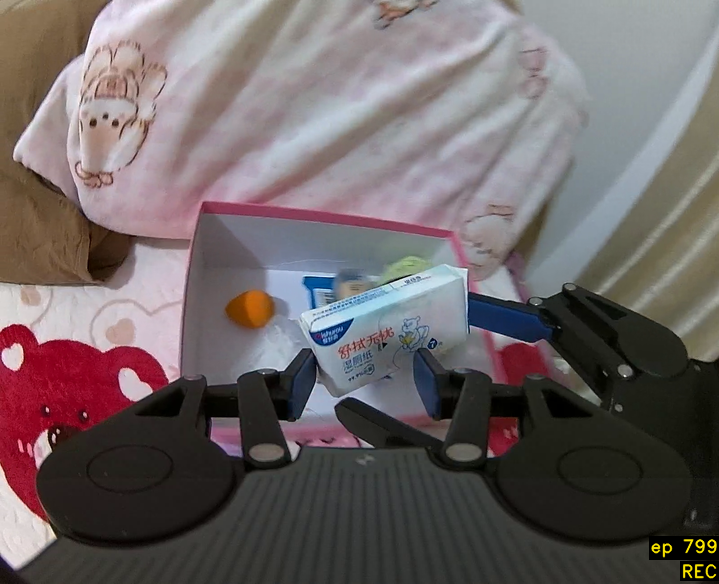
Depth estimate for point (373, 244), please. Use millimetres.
It's roughly 386 mm from the lens.
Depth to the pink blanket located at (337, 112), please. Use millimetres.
Looks like 300 mm.
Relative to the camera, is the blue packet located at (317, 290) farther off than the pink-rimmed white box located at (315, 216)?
yes
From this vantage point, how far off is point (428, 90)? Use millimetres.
303 mm or so.
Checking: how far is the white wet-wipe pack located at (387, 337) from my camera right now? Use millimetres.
About 151 mm from the camera.
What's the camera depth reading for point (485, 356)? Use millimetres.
Roughly 332 mm from the viewpoint.
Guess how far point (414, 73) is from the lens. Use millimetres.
Its depth is about 288 mm.
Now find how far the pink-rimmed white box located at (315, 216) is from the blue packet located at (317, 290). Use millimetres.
About 95 mm, straight-line.
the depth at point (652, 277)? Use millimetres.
The camera is 566 mm from point (652, 277).
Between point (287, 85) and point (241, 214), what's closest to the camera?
That's point (287, 85).
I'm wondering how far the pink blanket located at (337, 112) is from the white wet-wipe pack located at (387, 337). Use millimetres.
~250 mm
